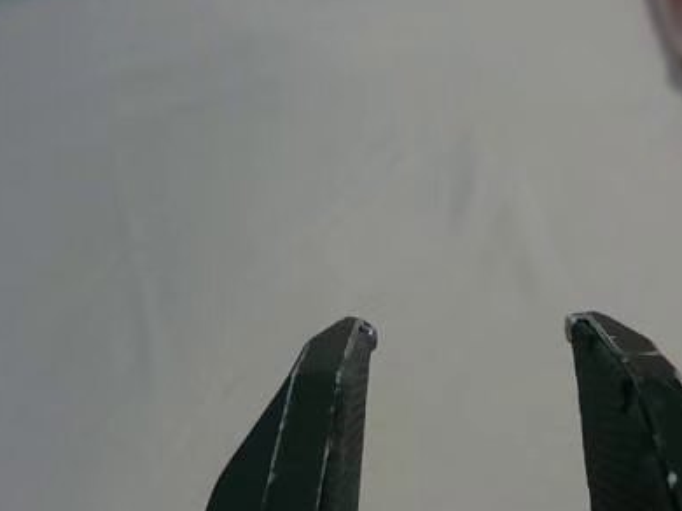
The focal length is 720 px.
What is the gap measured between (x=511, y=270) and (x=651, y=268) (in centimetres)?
8.6

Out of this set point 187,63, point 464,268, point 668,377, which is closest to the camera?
point 668,377

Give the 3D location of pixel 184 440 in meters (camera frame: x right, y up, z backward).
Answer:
(-0.095, -0.113, -0.450)

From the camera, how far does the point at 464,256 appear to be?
0.464 metres

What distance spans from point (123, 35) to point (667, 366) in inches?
33.22

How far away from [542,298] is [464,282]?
0.051 meters

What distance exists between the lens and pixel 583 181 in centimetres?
48.0

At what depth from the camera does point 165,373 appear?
0.487m

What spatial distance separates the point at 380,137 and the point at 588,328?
475mm

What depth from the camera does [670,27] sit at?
536 millimetres

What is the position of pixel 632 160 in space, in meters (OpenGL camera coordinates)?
(0.203, 0.067, -0.480)

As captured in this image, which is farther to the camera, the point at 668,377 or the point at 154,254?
the point at 154,254

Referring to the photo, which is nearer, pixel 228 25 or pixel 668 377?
pixel 668 377

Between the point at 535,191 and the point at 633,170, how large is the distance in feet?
0.226

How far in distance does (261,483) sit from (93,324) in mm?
490

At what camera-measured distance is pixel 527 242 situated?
18.05 inches

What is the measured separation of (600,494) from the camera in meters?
0.090

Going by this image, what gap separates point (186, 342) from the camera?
498 millimetres

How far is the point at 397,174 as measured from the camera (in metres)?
0.532

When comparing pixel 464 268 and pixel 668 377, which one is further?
pixel 464 268

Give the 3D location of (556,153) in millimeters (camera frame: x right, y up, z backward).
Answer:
(155, 74, -502)

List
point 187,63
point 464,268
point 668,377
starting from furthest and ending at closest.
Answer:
point 187,63 → point 464,268 → point 668,377

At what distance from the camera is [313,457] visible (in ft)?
0.248
